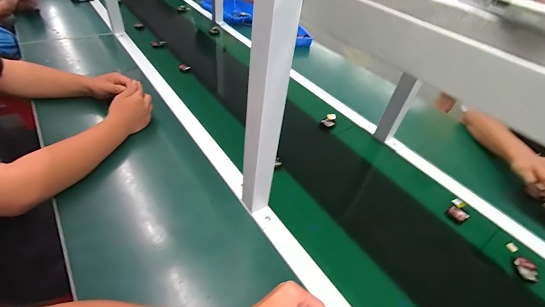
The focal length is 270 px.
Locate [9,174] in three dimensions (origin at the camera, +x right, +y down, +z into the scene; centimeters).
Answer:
(-43.3, 3.4, 44.6)

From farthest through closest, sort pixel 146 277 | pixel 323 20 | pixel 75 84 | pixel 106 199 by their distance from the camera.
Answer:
pixel 75 84, pixel 106 199, pixel 146 277, pixel 323 20

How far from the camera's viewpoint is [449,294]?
724mm

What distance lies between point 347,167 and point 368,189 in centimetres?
10.1

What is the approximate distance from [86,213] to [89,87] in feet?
1.159

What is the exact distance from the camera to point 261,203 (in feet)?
1.768

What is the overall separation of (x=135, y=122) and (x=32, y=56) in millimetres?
619

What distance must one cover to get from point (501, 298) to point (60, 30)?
177.7cm

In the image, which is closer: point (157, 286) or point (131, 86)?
point (157, 286)

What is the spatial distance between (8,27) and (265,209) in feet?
5.293

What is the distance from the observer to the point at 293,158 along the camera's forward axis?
848mm

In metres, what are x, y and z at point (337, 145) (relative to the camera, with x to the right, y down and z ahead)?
(0.197, -0.024, 0.813)

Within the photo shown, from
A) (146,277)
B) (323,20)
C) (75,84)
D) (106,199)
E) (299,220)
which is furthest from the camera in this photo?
(75,84)

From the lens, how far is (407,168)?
76.6cm

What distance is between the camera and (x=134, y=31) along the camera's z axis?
1088 millimetres

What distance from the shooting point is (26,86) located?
2.221 feet

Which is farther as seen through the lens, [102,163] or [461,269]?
[461,269]

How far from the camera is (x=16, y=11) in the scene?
105.0cm

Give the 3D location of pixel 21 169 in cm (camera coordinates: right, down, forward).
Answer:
(-42.7, 2.7, 46.1)

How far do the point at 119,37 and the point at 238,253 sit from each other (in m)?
0.943

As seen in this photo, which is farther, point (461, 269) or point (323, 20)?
point (461, 269)

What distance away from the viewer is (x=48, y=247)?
1.975ft

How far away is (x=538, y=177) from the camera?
0.578 metres
